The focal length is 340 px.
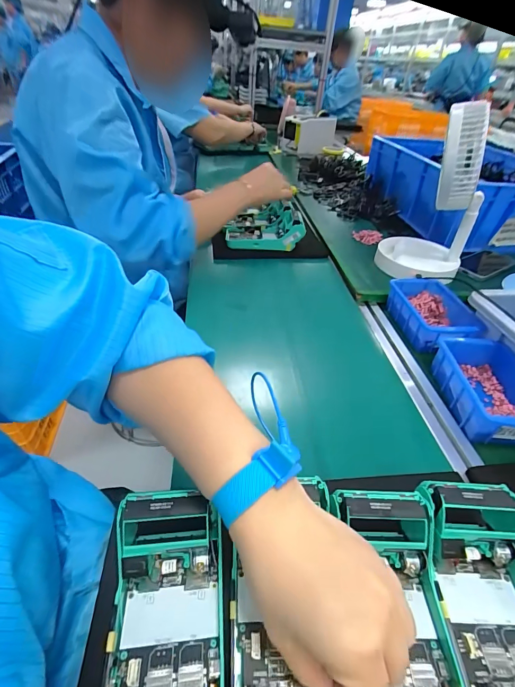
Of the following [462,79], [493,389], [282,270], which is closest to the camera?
[493,389]

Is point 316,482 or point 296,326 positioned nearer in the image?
point 316,482

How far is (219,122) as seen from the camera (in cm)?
118.5

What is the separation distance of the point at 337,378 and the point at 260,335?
22.1 cm

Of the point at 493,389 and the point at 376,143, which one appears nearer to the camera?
the point at 493,389

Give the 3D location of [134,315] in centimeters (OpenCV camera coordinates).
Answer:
(-8.9, -2.1, 24.4)

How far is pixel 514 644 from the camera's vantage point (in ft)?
0.79

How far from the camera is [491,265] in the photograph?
2.456ft

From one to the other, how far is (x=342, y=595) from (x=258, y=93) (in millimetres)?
2615

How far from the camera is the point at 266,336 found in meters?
0.85

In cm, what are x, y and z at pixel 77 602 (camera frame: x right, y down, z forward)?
(-14.3, 20.5, 26.8)

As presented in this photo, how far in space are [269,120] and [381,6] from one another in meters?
1.01

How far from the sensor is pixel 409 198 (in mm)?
802

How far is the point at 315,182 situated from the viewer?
1.06 m

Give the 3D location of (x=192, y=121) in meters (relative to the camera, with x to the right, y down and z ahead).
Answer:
(-0.220, -0.755, 1.147)

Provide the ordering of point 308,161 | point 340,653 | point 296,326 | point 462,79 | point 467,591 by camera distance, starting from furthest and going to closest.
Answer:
point 462,79 → point 308,161 → point 296,326 → point 467,591 → point 340,653

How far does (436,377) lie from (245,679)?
388mm

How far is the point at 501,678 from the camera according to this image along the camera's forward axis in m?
0.23

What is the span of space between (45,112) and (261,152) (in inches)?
41.27

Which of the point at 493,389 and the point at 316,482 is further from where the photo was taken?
the point at 493,389

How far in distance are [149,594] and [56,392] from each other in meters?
0.17

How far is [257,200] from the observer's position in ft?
2.26

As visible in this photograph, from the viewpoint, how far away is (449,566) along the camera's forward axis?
275 millimetres
